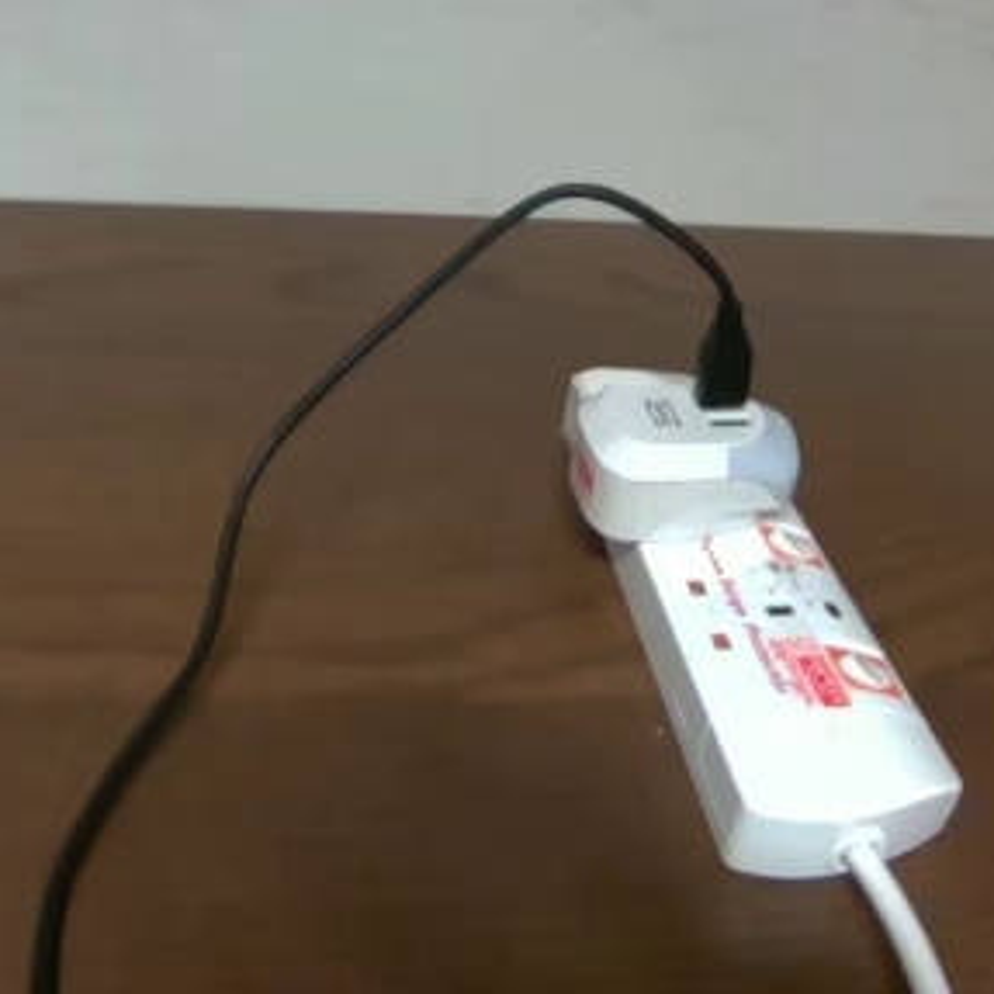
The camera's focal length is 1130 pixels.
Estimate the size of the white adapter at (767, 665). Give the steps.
Real span ≈ 15.8 cm
Opposite edges: (628, 371), (860, 859)
Span in pixels = √((860 - 628)² + (859 - 371)²) = 540 px
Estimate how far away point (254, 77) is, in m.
0.578
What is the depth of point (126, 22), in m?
0.556
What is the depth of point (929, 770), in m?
0.285
